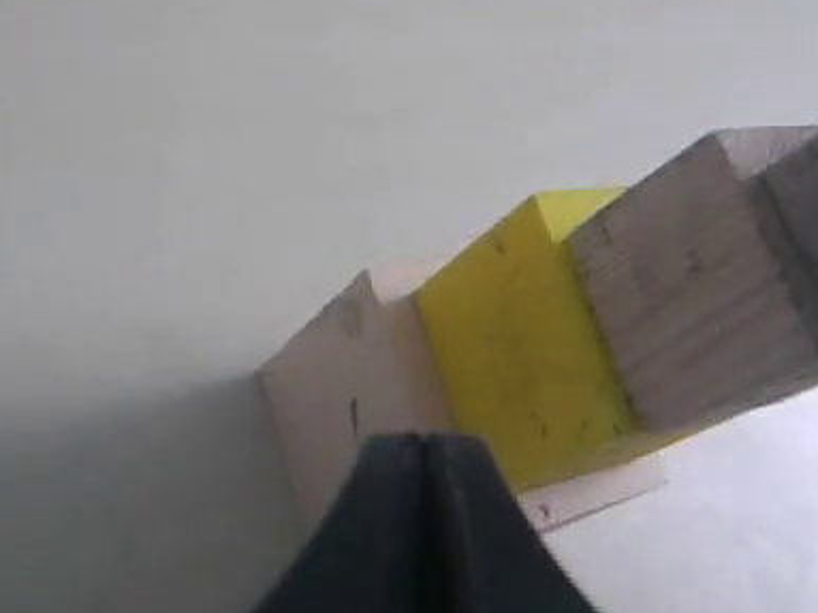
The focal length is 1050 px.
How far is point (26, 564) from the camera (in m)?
0.288
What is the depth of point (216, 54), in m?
0.401
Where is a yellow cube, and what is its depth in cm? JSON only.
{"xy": [526, 366], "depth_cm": 25.2}
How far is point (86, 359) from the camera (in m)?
0.322
